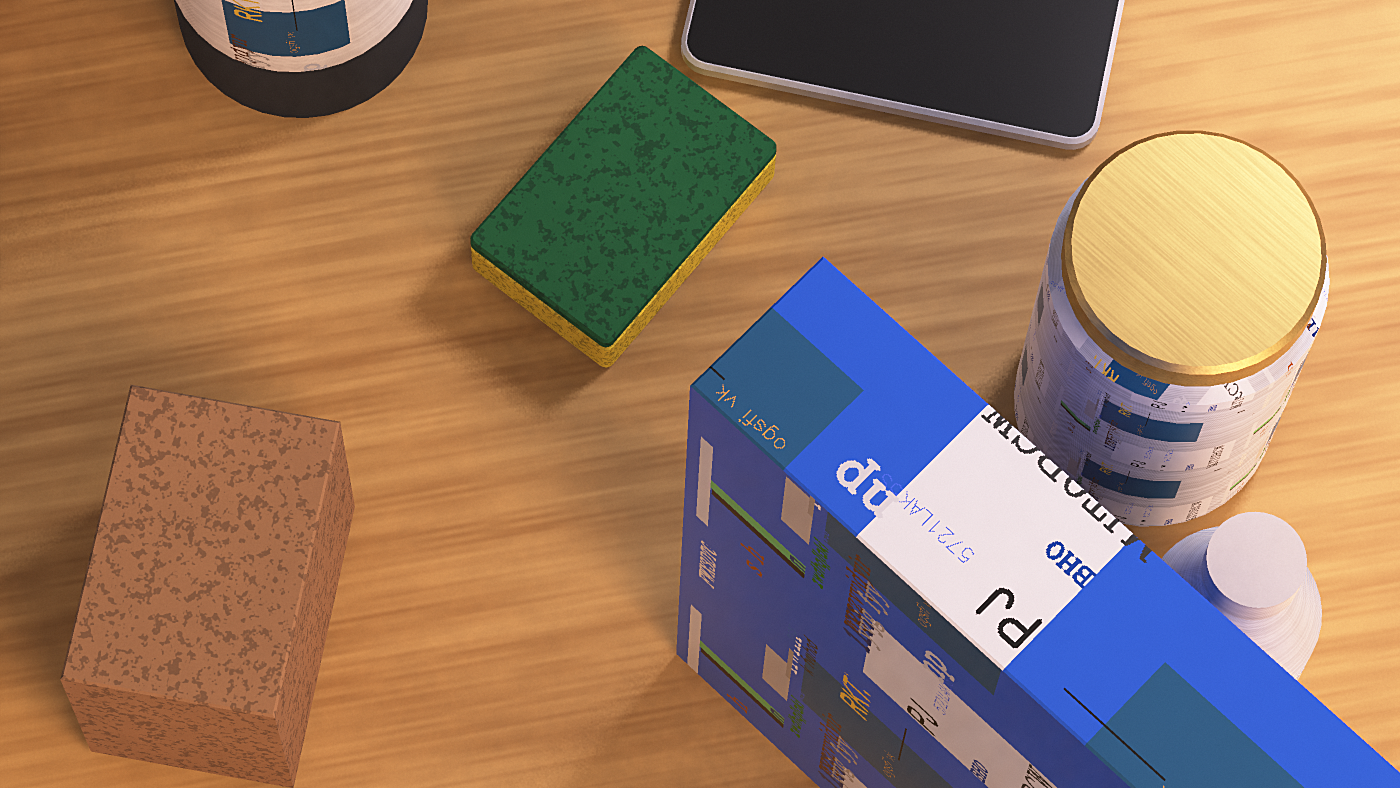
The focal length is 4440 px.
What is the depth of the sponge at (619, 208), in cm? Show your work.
Physical span ≈ 9.8 cm
Endpoints: (530, 312), (715, 98)
Apparent span = sqrt((715 - 530)^2 + (312 - 98)^2) = 283 px
Depth = focal length * physical span / apparent span = 4440 * 9.8 / 283 = 153.8 cm
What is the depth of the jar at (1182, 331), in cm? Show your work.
Physical span ≈ 8.7 cm
Endpoints: (1043, 271), (1296, 380)
Apparent span = sqrt((1296 - 1043)^2 + (380 - 271)^2) = 275 px
Depth = focal length * physical span / apparent span = 4440 * 8.7 / 275 = 140.5 cm
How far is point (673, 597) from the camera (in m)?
1.49
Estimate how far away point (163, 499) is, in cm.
140.7
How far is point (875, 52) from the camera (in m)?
1.55
